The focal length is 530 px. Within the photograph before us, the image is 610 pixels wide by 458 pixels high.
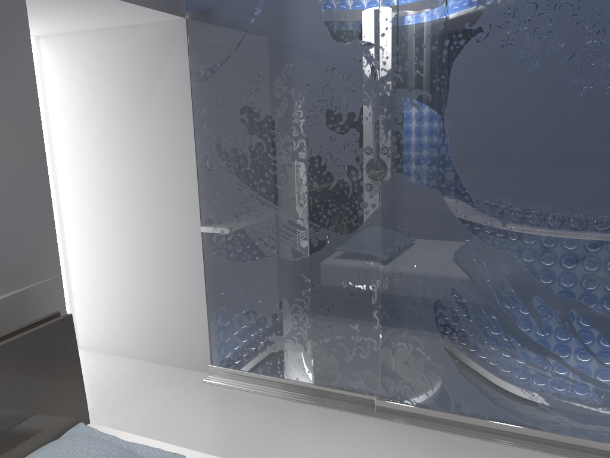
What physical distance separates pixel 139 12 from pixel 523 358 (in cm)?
241

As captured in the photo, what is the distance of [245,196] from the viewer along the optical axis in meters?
2.78

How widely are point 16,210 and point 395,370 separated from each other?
1814mm

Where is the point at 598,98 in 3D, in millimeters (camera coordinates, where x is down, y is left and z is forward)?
(-502, -1130, 2030)

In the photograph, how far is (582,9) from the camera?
6.54 ft

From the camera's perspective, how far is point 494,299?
2346 mm

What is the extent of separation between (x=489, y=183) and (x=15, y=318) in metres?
1.93

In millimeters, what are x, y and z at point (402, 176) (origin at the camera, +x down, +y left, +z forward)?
(-239, -442, 2399)

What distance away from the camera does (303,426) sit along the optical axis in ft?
8.52

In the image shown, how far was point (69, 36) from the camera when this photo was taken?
3.06m

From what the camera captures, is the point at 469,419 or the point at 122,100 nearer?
the point at 469,419

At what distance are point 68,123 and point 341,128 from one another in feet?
5.78

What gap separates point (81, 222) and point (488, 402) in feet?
8.42

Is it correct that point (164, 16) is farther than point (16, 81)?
Yes

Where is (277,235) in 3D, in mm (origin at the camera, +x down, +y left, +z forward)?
(33, 141, 2750)

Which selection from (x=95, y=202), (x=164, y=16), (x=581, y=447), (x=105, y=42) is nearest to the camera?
(x=581, y=447)

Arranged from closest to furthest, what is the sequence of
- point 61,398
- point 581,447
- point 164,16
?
1. point 61,398
2. point 581,447
3. point 164,16

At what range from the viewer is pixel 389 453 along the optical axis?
2.37 metres

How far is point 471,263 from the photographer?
235 centimetres

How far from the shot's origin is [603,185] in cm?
208

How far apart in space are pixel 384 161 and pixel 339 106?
339mm

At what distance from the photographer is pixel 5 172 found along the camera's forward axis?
1855mm

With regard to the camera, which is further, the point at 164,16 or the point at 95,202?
the point at 95,202
